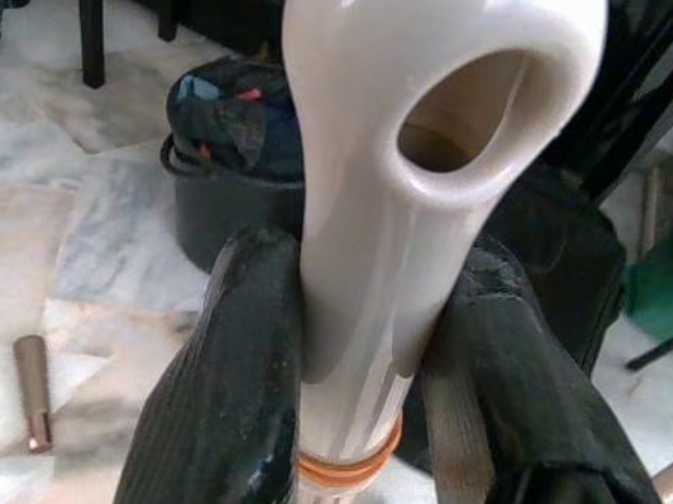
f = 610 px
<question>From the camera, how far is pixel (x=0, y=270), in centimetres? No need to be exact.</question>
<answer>90 centimetres.</answer>
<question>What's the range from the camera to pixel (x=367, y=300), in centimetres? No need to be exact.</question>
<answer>8 centimetres.</answer>
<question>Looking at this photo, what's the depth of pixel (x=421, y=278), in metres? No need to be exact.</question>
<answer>0.07 metres.</answer>
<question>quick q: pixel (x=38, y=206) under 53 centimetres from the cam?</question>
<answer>No.</answer>
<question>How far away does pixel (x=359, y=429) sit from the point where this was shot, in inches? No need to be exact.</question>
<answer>4 inches.</answer>
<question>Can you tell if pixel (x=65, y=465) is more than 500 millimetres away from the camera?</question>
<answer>Yes.</answer>
